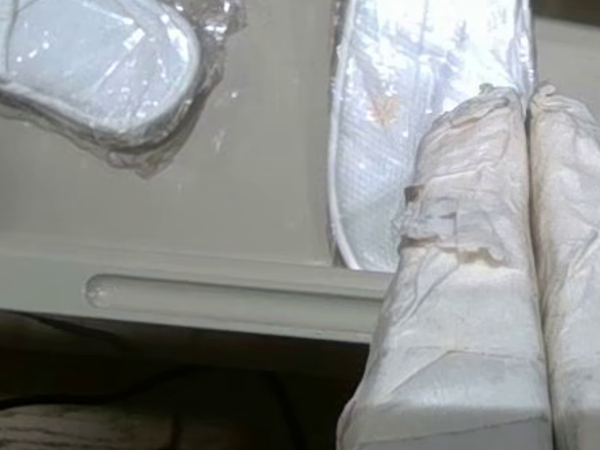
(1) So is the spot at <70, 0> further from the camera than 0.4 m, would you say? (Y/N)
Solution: Y
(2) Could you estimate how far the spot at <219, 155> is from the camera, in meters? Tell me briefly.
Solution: The scene depth at the spot at <219, 155> is 0.50 m.
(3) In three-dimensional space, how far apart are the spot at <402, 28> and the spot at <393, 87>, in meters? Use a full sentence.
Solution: Measured point to point, the spot at <402, 28> and the spot at <393, 87> are 0.03 m apart.
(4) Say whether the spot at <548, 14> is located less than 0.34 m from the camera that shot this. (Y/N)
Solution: N
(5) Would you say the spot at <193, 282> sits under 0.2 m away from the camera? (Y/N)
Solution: N
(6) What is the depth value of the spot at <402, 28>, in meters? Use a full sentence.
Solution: The spot at <402, 28> appears at a camera distance of 0.42 m.
